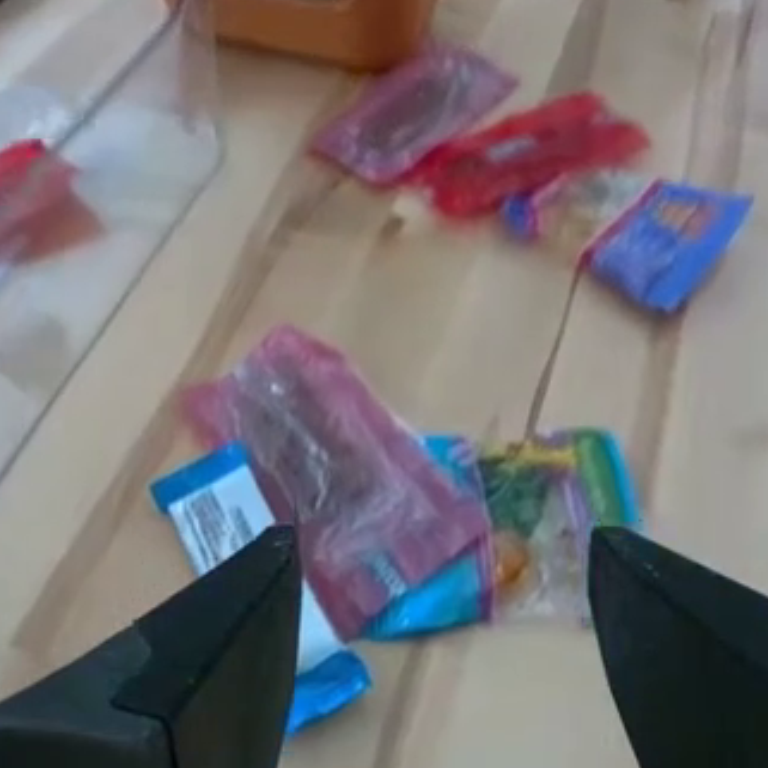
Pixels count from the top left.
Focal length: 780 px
Query: If a robot asked for the rightmost of the red candy at x=558, y=139 and the pink packet at x=431, y=96 picked the red candy at x=558, y=139, did it make a mistake?
[A] yes
[B] no
Result: B
Query: Once the picture is given a quarter turn to the left, is the red candy at x=558, y=139 positioned lower or higher than the pink packet at x=431, y=96?
[A] higher
[B] lower
Result: A
